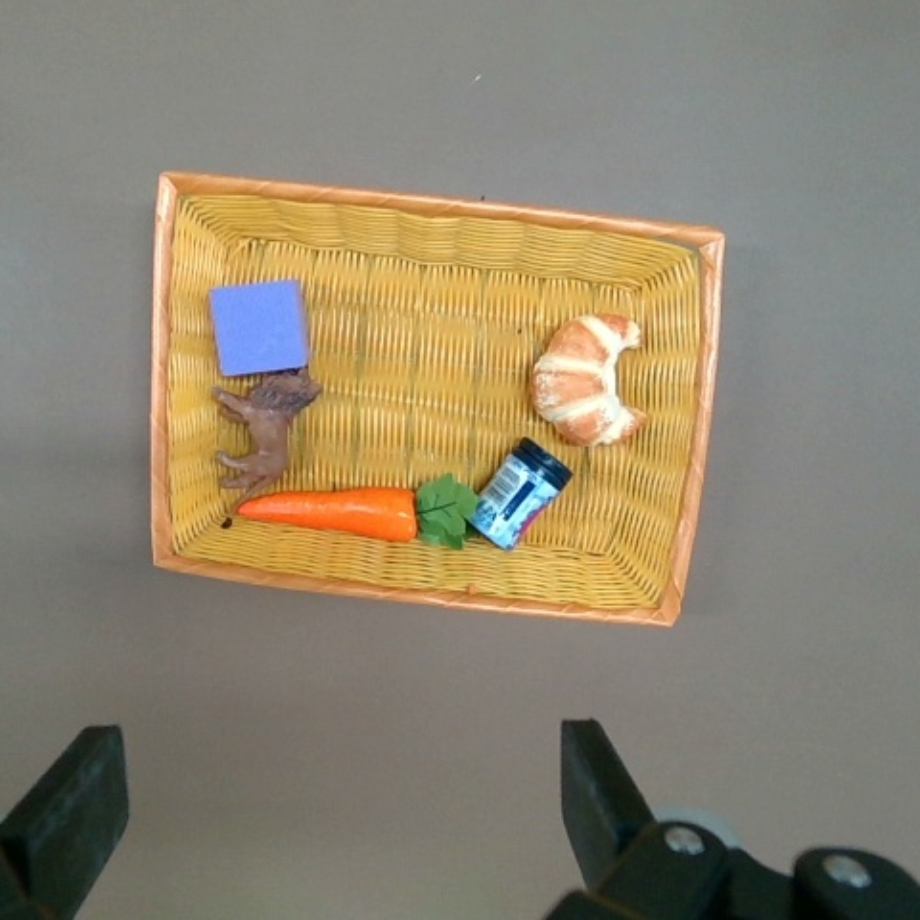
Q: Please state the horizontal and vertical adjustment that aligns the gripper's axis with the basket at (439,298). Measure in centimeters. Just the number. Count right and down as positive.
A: [+4.9, -13.8]
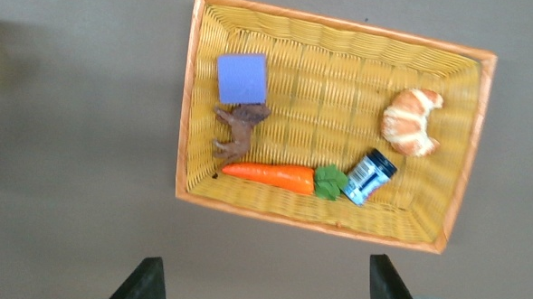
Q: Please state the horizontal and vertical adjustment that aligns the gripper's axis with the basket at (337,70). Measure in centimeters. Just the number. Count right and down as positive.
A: [+8.0, -11.0]
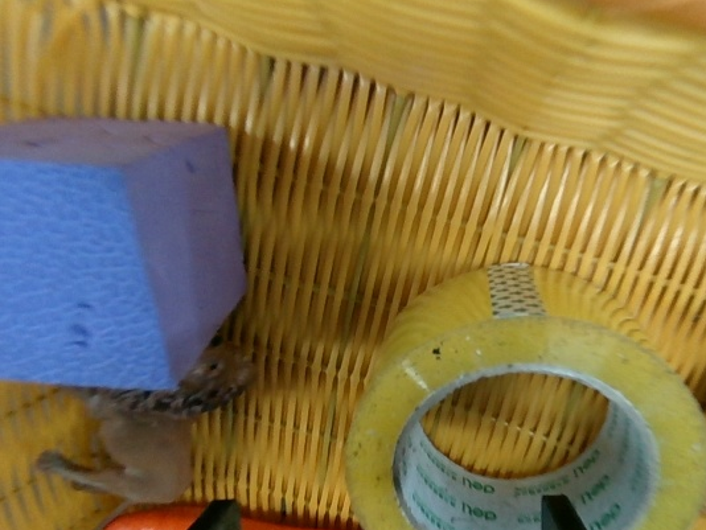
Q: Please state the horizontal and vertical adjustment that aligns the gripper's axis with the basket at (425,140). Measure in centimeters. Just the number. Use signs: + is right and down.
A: [+1.1, -11.5]
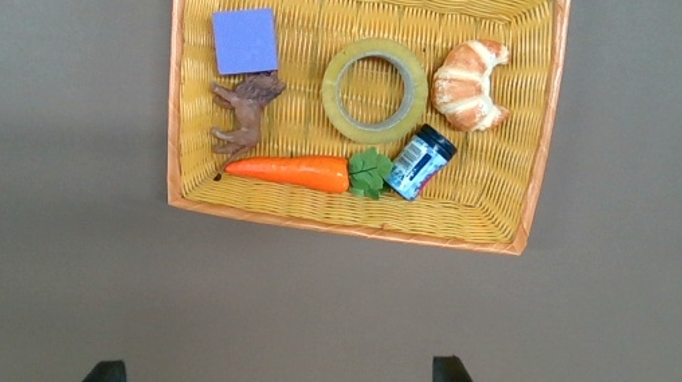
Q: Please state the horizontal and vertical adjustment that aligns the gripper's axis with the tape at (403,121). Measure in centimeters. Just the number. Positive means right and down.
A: [+10.7, -7.4]
